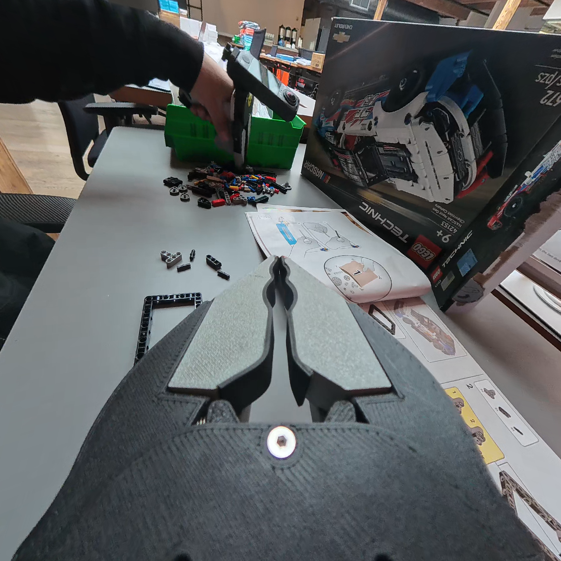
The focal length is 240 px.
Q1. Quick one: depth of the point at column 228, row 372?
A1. 2.7 in

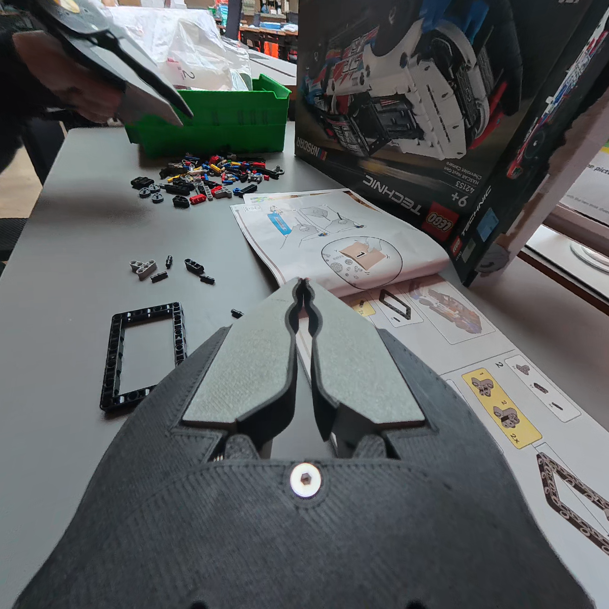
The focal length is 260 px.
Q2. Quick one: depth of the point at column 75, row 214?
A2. 13.3 in

